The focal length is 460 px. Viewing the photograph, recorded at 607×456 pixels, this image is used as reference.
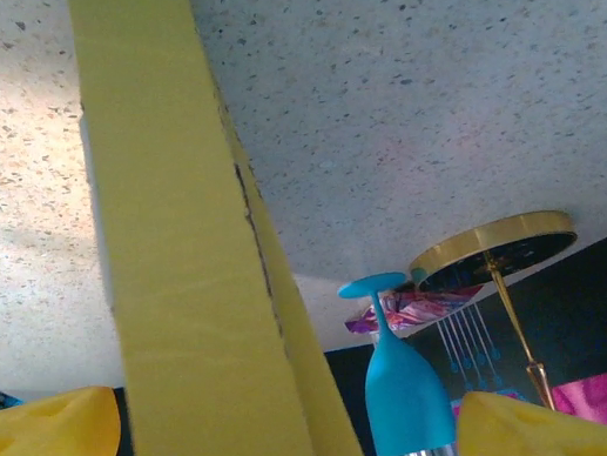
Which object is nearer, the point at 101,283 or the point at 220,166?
the point at 220,166

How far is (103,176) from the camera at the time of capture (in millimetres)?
97

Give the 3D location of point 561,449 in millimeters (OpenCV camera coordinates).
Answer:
(38, 33, 68)

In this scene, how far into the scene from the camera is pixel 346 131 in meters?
0.225

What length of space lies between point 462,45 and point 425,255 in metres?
0.269

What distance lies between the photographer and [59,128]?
17.5 centimetres

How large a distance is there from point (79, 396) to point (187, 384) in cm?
2.0

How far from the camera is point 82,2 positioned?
0.115m

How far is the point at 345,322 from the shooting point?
0.661 m

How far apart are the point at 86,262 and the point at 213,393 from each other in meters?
0.241

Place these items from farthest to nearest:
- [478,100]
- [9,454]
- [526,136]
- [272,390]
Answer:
[526,136], [478,100], [272,390], [9,454]

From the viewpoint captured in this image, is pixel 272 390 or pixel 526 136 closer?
pixel 272 390

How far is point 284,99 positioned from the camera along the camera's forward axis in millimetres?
193

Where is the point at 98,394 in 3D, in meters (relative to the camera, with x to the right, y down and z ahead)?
(-0.038, 0.031, 0.082)

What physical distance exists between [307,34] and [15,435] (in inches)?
5.80

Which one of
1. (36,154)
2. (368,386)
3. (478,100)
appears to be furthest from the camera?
(368,386)

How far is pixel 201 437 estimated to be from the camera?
0.257 feet

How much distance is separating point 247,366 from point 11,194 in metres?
0.178

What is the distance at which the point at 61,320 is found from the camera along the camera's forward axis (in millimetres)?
374

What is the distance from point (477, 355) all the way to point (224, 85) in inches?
28.33

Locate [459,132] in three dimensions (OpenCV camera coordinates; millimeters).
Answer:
(83, -51, 251)

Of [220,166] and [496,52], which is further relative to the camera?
[496,52]

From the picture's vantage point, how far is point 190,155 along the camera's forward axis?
100 millimetres
